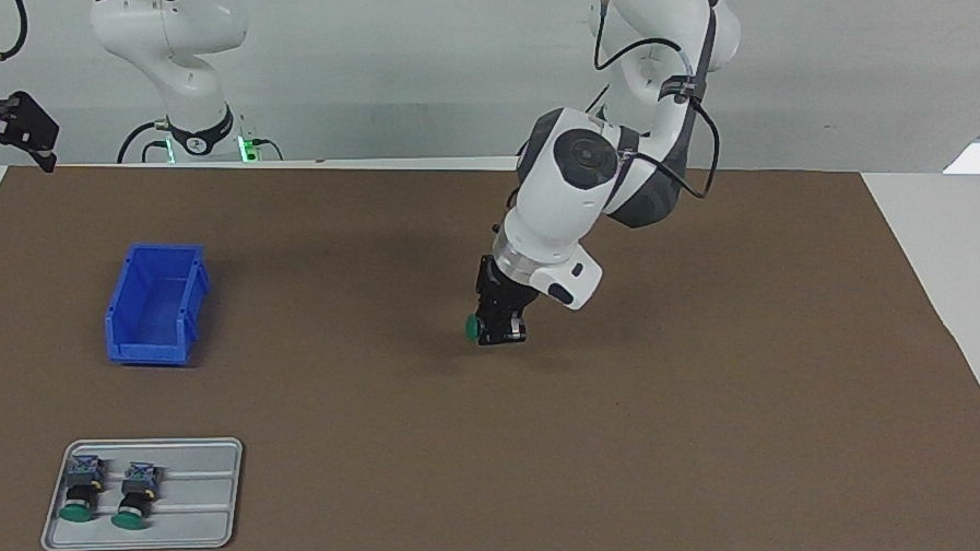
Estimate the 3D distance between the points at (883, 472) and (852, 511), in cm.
8.4
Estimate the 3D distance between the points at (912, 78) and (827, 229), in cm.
107.4
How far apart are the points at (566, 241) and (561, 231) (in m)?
0.02
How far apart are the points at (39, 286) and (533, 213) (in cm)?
81.3
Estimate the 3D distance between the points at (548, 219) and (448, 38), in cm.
118.2
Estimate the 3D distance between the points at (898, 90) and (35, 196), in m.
2.21
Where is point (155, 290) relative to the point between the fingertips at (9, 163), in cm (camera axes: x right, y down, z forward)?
2.8, 13.3, 34.2
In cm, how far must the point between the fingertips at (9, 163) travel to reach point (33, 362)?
37.8
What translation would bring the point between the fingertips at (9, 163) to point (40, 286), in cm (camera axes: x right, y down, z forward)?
-15.6, 12.7, 34.5
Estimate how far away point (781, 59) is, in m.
1.81
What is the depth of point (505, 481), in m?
0.90
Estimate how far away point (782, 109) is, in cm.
194.6
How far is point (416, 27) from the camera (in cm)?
169.1
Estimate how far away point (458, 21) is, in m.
1.68
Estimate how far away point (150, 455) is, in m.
0.91
